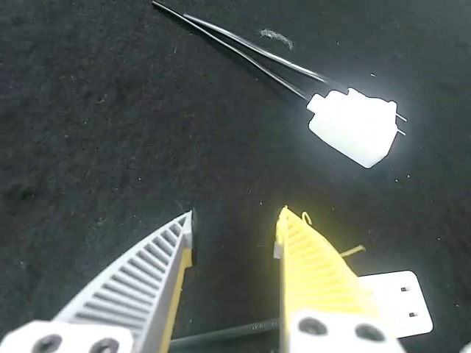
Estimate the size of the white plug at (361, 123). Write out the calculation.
Physical size ≈ 5.4 cm
Opposite edges: (315, 94), (391, 142)
Size in the image = √((391 − 315)² + (142 − 94)²) = 90 px
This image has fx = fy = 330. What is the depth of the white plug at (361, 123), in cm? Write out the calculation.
Distance from the camera = focal length × physical size / size in the image = 330 × 5.4 / 90 = 19.8 cm
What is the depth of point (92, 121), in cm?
18.7
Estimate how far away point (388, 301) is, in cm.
15.7
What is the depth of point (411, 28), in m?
0.285
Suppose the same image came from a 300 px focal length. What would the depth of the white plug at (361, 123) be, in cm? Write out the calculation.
Distance from the camera = focal length × physical size / size in the image = 300 × 5.4 / 90 = 18.0 cm
